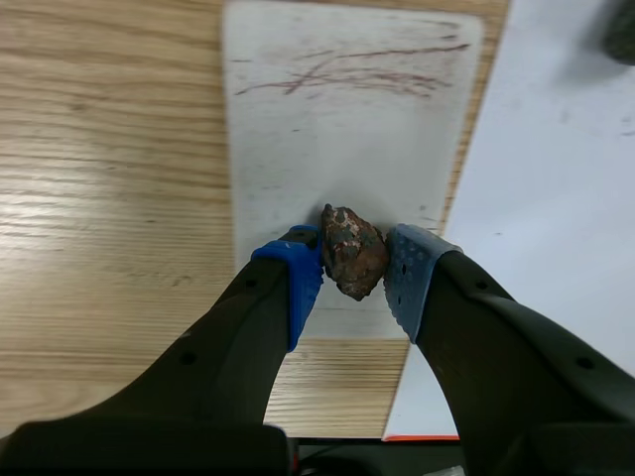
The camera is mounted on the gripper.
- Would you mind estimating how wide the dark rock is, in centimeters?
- 2.6cm
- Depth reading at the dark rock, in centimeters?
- 12.6cm
